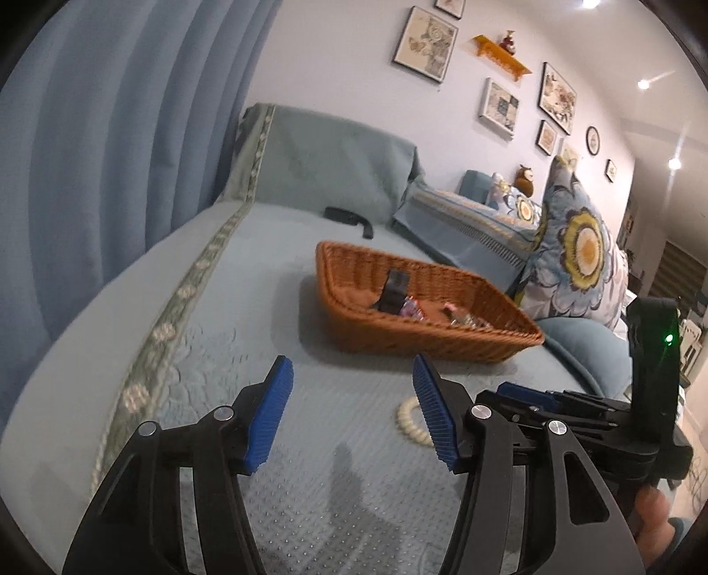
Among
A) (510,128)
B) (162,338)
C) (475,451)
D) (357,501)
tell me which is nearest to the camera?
(475,451)

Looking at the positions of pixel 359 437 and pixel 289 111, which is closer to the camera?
pixel 359 437

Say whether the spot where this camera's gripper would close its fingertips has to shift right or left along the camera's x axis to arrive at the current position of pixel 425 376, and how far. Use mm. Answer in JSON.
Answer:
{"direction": "right", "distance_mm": 29}

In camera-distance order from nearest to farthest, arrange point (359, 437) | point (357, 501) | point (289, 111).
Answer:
1. point (357, 501)
2. point (359, 437)
3. point (289, 111)

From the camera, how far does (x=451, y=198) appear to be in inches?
37.55

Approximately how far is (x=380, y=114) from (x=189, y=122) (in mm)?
973

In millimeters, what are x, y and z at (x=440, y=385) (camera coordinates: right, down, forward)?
(32, 34, 93)

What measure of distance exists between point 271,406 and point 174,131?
687mm

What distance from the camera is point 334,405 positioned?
0.677ft

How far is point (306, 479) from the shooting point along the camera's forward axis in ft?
0.462

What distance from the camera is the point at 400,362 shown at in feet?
0.918

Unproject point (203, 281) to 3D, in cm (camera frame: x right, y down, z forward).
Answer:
(-20.2, -1.6, 32.5)

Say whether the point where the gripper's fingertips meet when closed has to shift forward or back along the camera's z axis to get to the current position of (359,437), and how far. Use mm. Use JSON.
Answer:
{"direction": "forward", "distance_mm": 52}

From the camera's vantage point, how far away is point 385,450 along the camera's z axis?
0.579 ft

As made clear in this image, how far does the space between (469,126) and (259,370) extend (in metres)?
1.667

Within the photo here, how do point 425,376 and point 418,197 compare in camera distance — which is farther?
point 418,197

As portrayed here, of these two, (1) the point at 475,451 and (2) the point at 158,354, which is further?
(2) the point at 158,354

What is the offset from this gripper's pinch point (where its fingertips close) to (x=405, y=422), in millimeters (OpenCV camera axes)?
(42, 70, 69)

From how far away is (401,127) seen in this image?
1220 mm

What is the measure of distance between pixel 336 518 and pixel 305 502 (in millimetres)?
21

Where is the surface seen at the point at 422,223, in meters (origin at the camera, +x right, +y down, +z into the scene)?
(0.264, -0.268, 1.010)

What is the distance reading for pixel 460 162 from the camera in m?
1.377

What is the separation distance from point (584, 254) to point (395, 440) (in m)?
0.570

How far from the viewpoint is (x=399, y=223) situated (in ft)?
3.794

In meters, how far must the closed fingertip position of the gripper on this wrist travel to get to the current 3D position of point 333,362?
0.130

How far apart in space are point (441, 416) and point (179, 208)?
815 millimetres

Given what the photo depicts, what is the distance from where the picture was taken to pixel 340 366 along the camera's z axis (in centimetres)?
25.1
